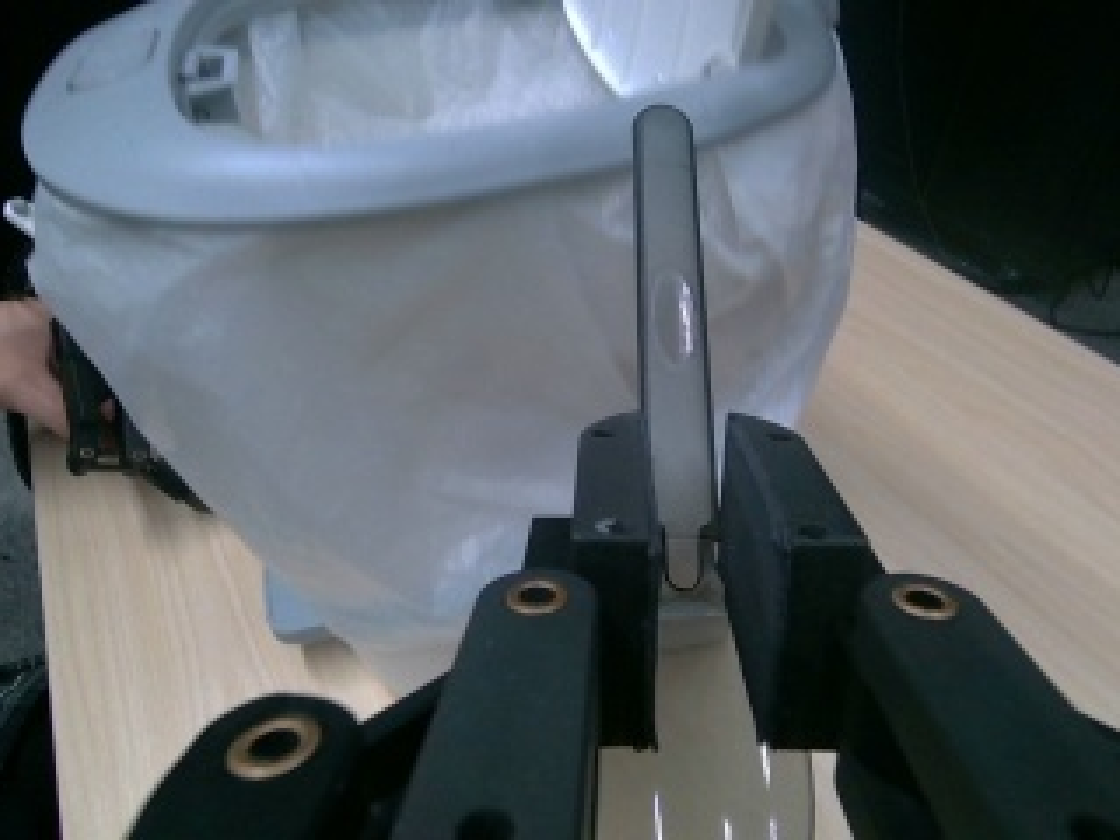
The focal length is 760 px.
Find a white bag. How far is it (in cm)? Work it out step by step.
Position in the image: (446, 404)
Opposite edges: (64, 325), (834, 325)
Apparent span = 834 - 64 = 770 px
Real span: about 19.8 cm
Depth = focal length * real span / apparent span = 760 * 19.8 / 770 = 19.5 cm
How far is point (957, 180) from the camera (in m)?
1.59
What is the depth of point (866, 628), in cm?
6.8
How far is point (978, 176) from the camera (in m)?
1.55
